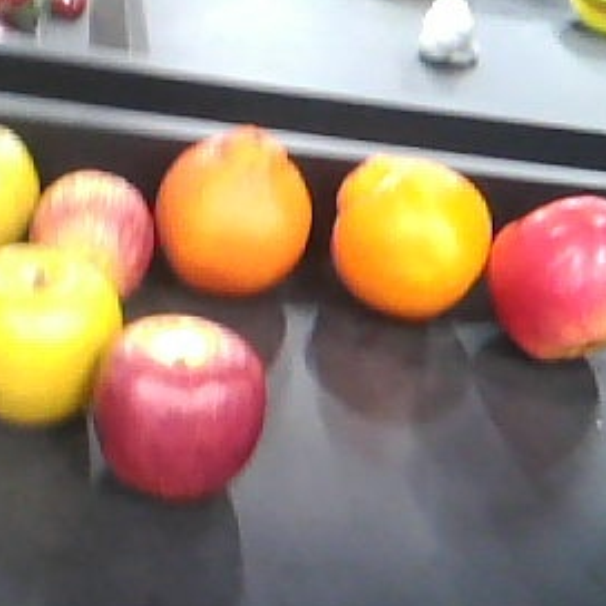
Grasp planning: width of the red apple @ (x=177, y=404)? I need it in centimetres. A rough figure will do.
8 centimetres or so.
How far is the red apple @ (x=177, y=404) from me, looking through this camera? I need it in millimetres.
It's 472 millimetres away.
